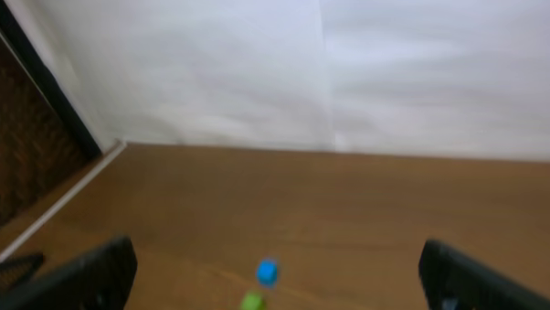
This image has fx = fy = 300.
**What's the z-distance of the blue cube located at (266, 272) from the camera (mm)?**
497

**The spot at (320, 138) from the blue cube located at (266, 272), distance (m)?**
0.389

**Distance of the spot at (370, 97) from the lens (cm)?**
64.7

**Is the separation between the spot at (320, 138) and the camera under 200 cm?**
Yes.

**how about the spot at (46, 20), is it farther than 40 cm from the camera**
Yes.

